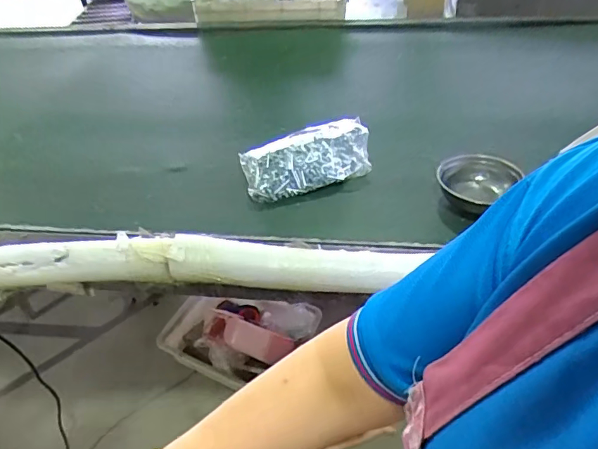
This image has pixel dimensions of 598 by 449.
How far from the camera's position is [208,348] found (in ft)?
5.293

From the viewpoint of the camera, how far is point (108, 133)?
3.761 ft

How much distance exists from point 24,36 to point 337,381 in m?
1.448

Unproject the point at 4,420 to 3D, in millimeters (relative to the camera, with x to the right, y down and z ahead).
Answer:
(-978, 648, 1574)

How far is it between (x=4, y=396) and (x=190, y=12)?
1.712 m

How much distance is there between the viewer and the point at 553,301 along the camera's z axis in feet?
0.702

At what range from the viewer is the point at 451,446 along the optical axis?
0.724 feet

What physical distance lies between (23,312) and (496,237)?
207.4cm

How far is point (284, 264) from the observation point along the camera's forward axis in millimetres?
788

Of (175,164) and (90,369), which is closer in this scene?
(175,164)

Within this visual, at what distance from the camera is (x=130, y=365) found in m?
1.730

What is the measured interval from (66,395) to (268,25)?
4.854ft

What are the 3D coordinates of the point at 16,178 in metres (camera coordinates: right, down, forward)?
(-0.692, -0.112, 1.161)

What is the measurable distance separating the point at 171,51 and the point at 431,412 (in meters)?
1.711

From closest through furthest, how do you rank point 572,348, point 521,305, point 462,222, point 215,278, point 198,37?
point 572,348 < point 521,305 < point 215,278 < point 462,222 < point 198,37

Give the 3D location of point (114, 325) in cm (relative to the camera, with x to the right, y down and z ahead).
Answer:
(-72.9, 39.9, 187.3)

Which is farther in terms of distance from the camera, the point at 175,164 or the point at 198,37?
the point at 198,37

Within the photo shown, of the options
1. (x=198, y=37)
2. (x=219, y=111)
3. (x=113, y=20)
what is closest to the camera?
(x=219, y=111)

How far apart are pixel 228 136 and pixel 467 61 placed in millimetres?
734

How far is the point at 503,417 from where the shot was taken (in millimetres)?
208

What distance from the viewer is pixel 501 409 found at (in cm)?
21.0

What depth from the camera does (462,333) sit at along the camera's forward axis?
270mm

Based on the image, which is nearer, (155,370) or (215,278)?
(215,278)
